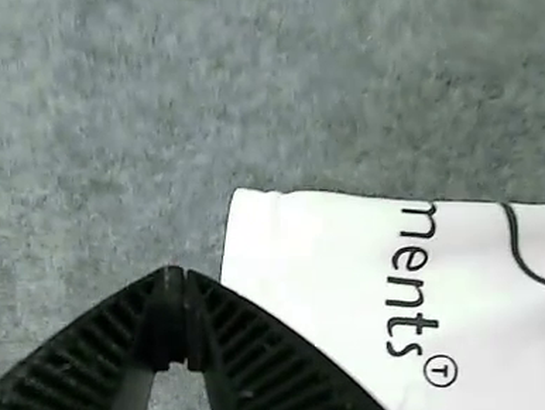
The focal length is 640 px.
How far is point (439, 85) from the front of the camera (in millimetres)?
252

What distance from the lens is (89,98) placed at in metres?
0.244

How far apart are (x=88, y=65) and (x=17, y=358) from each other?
0.118 meters

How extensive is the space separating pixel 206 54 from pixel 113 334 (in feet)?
0.521

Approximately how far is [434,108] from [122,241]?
0.131 meters

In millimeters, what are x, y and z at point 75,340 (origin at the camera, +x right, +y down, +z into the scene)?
(-33, 23, 106)

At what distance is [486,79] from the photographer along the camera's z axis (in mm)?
253

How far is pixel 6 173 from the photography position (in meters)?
0.249

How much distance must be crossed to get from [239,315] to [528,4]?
0.199m

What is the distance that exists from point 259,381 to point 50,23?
19.3cm

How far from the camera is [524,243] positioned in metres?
0.244

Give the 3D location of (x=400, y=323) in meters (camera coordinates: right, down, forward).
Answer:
(0.046, 0.042, 0.240)

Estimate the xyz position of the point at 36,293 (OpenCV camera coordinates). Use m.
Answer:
(-0.093, 0.035, 0.248)

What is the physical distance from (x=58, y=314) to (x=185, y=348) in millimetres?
142

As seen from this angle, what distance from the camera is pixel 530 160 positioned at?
0.819 feet

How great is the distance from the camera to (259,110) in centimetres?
25.1

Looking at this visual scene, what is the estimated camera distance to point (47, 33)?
24.2 cm

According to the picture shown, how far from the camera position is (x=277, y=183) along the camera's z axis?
250 millimetres
